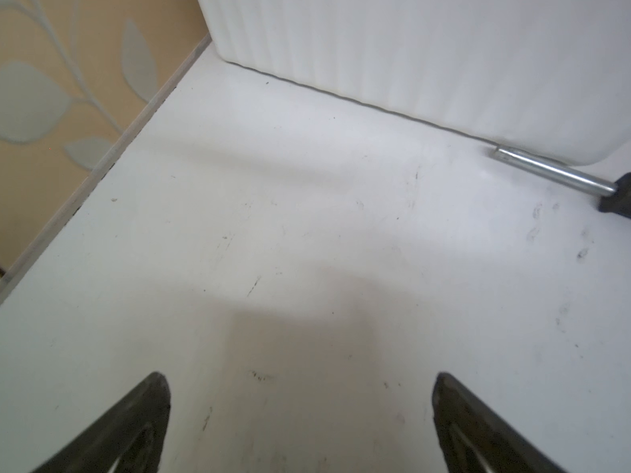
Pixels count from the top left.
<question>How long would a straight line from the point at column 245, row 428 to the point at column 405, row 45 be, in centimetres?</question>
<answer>21.4 centimetres</answer>
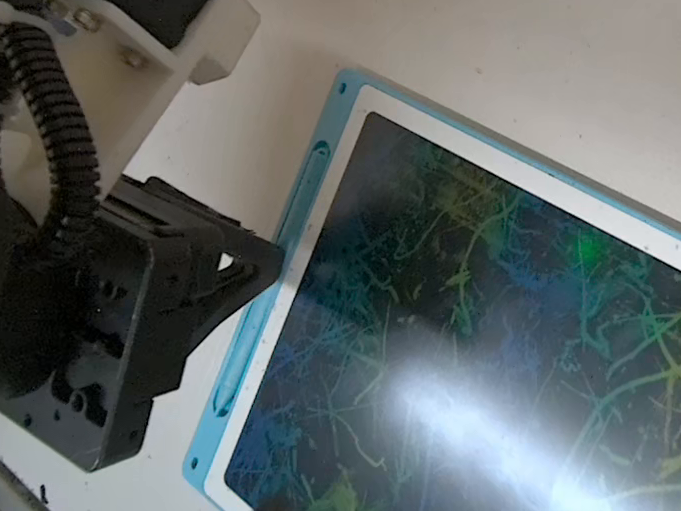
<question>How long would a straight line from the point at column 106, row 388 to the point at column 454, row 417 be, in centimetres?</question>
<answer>11.4 centimetres</answer>
